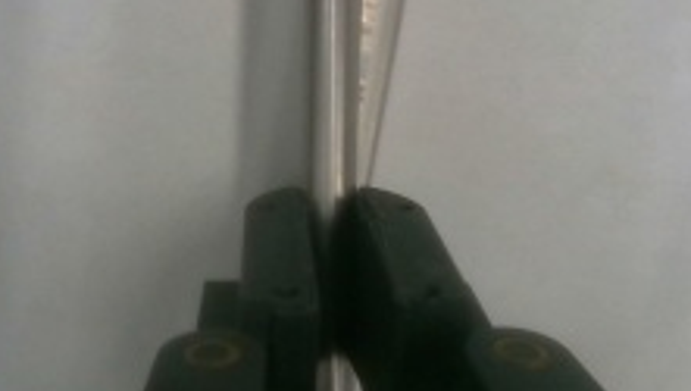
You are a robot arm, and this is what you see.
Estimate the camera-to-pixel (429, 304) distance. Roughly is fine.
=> 8 centimetres
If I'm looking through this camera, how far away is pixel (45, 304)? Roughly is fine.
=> 11 centimetres
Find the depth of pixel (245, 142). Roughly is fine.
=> 11 centimetres
